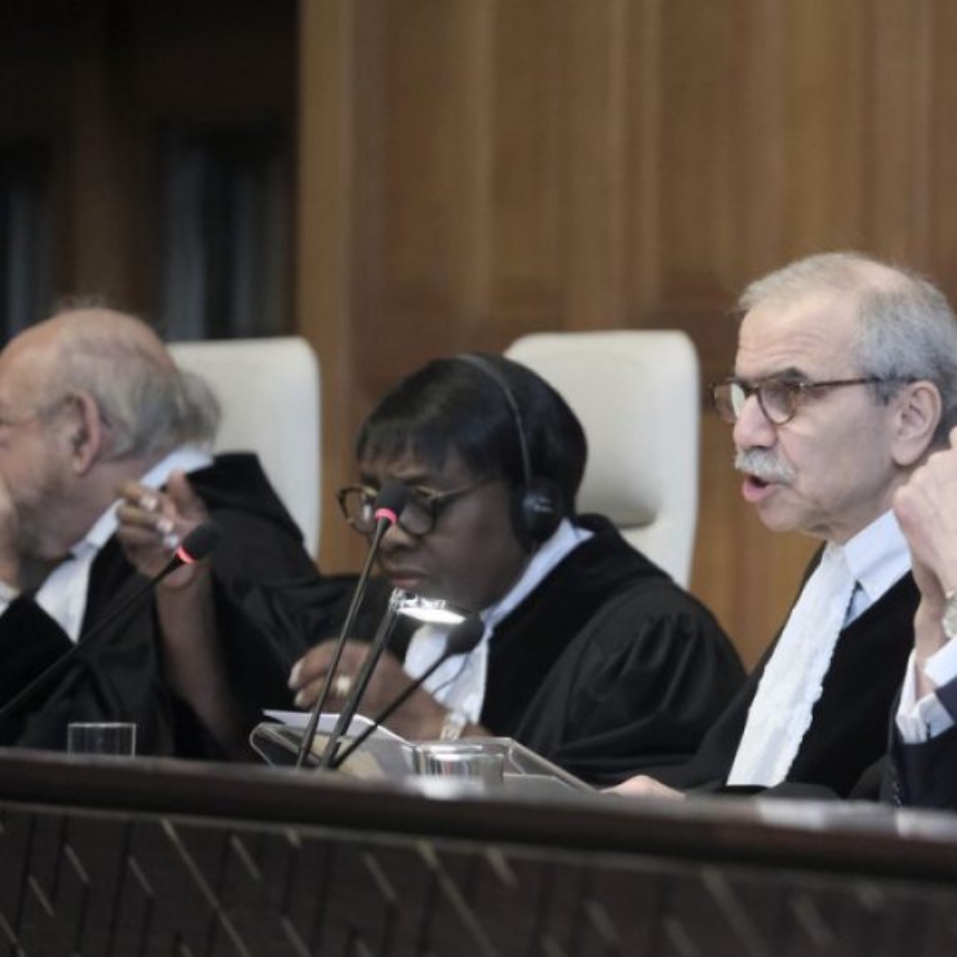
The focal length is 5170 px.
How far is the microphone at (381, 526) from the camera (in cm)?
607.4
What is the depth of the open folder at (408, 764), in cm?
566.8
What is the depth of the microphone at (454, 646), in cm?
555.5
